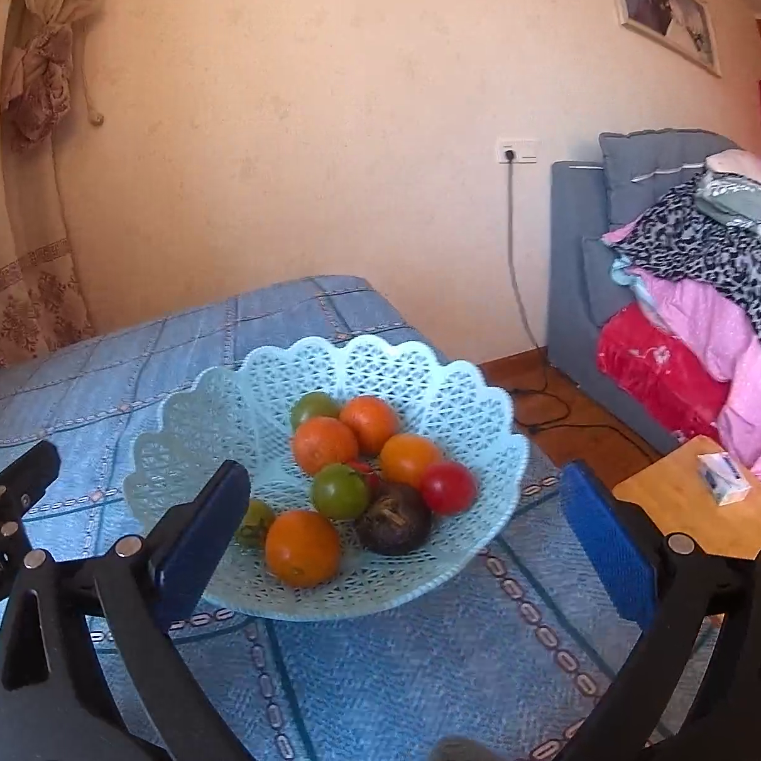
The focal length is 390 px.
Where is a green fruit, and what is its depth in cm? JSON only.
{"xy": [340, 492], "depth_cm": 17.3}
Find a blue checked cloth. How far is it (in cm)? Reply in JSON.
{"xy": [504, 657], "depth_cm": 12.6}
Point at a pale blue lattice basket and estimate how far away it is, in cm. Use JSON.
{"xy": [235, 413], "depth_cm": 25.2}
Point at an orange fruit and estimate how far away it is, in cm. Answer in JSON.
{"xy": [302, 541], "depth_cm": 15.6}
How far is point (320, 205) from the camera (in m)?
1.11
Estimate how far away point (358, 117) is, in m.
1.02
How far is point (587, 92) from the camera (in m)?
1.18
